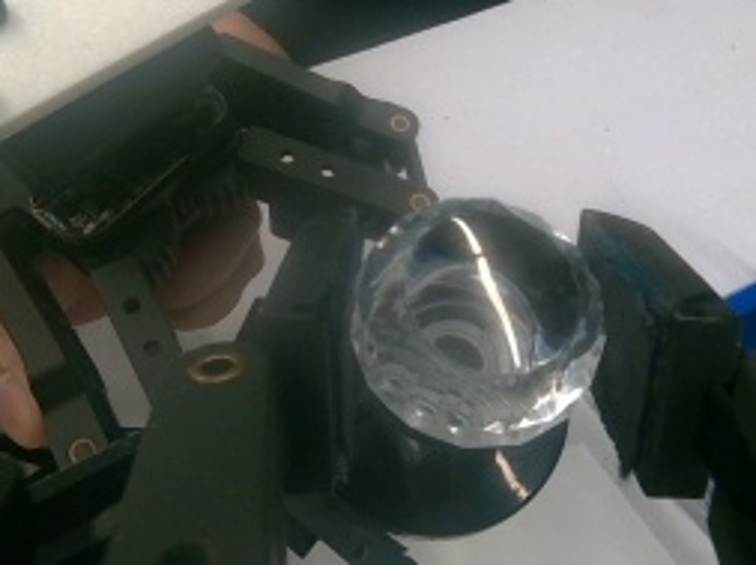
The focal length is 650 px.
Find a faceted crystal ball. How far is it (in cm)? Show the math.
Pixel: (473, 321)
Endpoints: (421, 432), (529, 215)
Size in pixels = √((529 - 421)² + (432 - 215)²) = 242 px
Actual size ≈ 3.4 cm
Distance from the camera = focal length × actual size / size in pixels = 650 × 3.4 / 242 = 9.1 cm
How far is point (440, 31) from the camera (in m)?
0.49
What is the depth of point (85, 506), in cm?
6.6
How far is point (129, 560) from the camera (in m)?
0.05
